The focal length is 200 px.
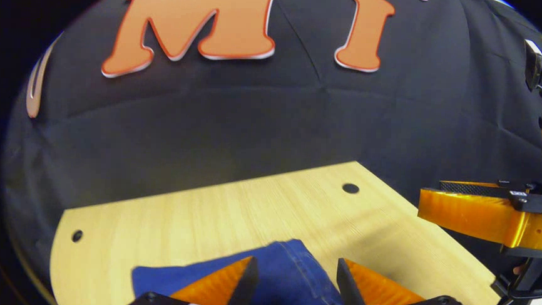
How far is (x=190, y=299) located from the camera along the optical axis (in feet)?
0.25

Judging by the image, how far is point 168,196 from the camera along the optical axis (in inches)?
17.66

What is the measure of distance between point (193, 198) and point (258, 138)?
0.816ft

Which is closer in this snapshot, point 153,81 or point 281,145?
point 153,81

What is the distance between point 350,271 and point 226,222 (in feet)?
1.17

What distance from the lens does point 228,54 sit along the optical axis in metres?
0.27

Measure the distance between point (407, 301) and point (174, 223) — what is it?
1.450 ft

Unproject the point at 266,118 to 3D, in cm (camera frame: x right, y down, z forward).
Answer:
(-0.9, -6.7, 34.8)

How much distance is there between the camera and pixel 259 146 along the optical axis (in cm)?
38.7

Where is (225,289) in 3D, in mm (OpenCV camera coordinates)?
(-31, 89, 91)

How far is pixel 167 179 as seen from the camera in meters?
0.42

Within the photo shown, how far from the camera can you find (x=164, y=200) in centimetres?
43.4

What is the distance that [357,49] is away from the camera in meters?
0.29

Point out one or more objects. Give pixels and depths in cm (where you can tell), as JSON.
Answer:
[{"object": "wooden table", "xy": [201, 223], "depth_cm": 40.1}, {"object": "black cloth wall", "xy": [276, 123], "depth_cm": 35.7}, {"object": "blue jeans", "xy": [282, 299]}]

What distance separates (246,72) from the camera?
28.8 cm

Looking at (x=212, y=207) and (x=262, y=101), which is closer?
(x=262, y=101)

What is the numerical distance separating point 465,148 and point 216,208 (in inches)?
33.36
